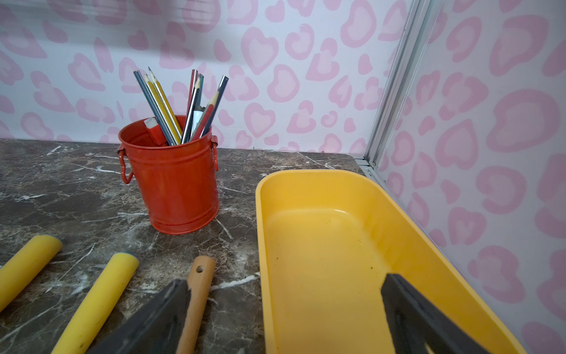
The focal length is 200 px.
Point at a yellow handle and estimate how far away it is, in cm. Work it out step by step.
Pixel: (91, 315)
Opposite edges: (84, 299), (108, 315)
Size in pixels = sqrt((108 - 84)**2 + (315 - 299)**2) = 29 px
True size ~ 2.3 cm
Distance = focal length * true size / size in pixels = 200 * 2.3 / 29 = 15.9 cm
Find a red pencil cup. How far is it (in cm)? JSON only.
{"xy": [174, 171], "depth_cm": 21.1}
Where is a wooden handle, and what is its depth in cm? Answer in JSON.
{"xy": [201, 273], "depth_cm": 18.8}
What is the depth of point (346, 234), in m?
0.278
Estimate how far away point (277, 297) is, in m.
0.203
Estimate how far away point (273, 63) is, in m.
0.411
